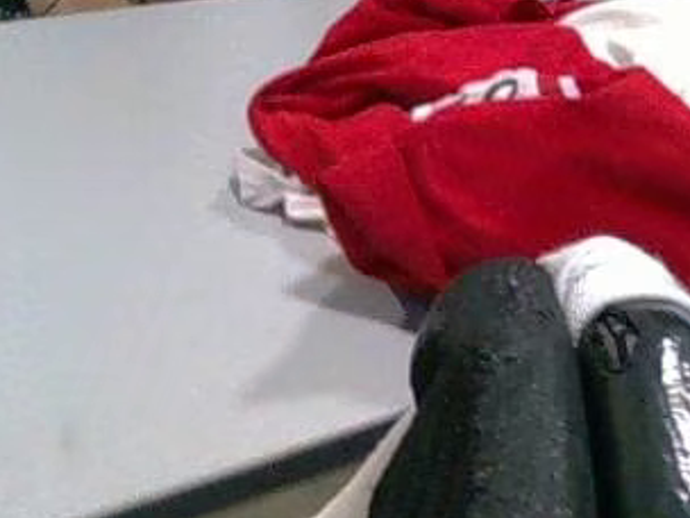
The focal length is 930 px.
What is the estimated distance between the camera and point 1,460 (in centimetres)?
33.5

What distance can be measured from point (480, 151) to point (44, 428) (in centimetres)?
18.5

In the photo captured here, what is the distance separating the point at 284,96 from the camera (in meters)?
0.505

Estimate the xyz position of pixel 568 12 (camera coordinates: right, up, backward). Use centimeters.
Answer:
(16.3, 18.0, -66.3)

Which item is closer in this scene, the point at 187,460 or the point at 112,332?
the point at 187,460

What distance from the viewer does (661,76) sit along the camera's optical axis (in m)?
0.555

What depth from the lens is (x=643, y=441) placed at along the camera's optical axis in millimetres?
65

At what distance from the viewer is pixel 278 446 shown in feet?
1.075

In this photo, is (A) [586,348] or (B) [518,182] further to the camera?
(B) [518,182]

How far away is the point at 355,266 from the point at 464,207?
6.4 centimetres

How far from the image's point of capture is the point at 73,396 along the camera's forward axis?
1.195 ft

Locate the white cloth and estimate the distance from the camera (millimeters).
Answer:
(609, 282), 85 millimeters

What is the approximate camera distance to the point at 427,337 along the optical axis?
85 mm

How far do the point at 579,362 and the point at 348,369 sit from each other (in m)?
0.286

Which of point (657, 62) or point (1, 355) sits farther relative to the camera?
point (657, 62)

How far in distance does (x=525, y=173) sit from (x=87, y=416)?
7.17 inches

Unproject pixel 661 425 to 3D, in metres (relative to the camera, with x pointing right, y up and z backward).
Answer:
(0.023, -0.012, -0.065)

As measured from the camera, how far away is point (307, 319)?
396 millimetres
